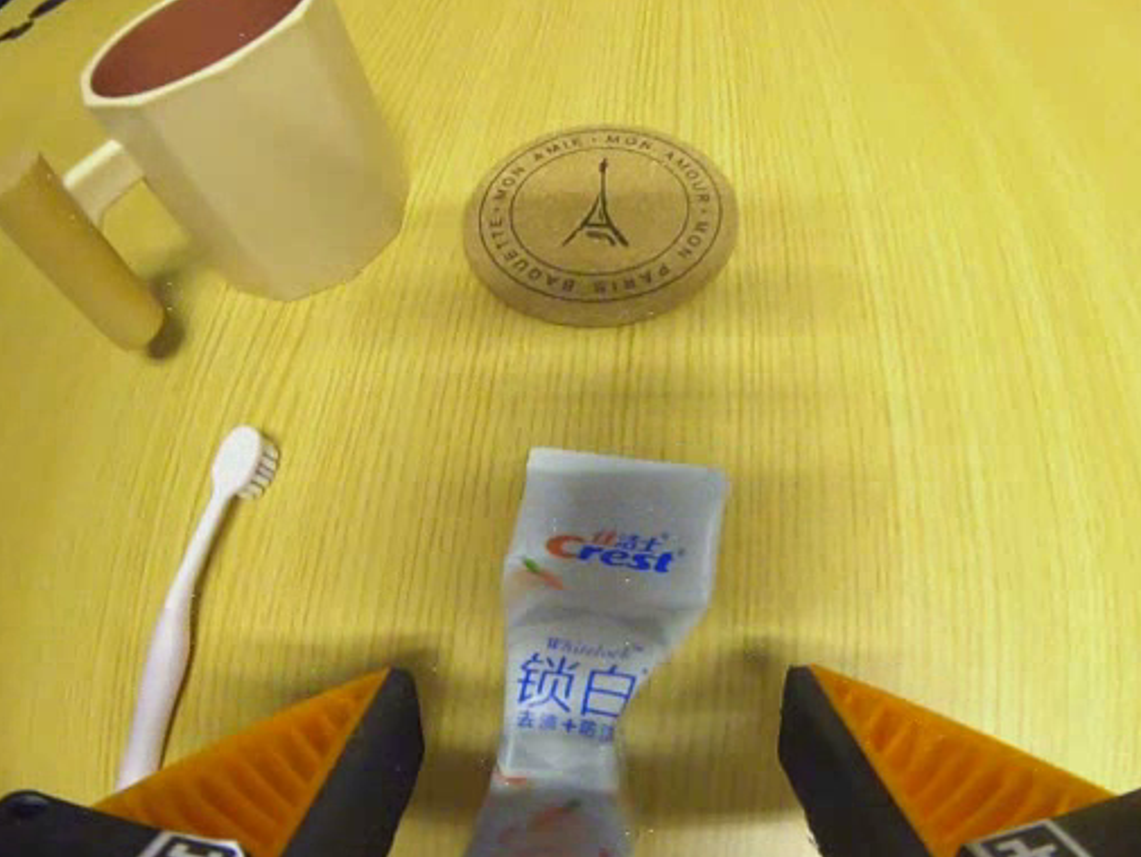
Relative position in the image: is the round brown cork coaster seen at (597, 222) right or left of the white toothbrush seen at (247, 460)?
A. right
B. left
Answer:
A.
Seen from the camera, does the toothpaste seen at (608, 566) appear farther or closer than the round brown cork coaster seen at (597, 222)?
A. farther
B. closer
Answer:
B.
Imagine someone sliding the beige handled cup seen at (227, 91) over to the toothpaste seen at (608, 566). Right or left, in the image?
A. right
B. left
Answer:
A.
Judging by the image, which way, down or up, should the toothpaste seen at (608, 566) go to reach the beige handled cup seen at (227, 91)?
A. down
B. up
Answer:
B.
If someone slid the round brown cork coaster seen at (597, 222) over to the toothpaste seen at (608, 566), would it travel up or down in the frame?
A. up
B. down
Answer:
B.
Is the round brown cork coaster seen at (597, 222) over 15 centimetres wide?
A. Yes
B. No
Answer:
B.
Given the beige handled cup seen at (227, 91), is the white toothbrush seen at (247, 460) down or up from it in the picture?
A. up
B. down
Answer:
B.
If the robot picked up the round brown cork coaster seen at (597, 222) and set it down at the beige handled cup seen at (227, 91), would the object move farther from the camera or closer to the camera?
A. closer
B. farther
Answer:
A.
